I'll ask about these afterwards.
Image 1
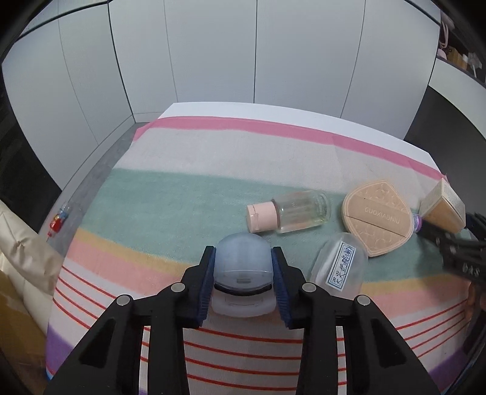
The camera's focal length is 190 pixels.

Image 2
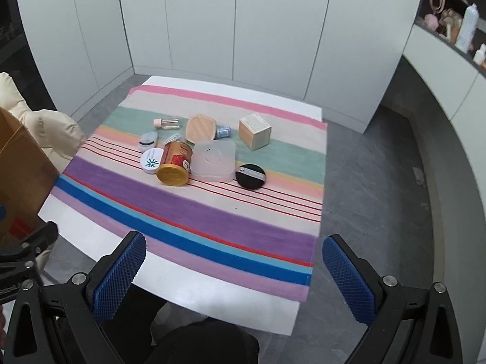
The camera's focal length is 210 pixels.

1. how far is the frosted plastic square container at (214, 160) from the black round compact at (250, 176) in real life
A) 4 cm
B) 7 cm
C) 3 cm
B
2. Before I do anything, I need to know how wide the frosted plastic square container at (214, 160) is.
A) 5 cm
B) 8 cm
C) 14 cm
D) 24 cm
B
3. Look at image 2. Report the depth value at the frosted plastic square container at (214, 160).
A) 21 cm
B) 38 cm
B
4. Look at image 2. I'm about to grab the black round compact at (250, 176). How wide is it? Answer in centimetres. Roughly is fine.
5 cm
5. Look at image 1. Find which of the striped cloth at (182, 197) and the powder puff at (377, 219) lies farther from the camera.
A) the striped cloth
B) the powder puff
A
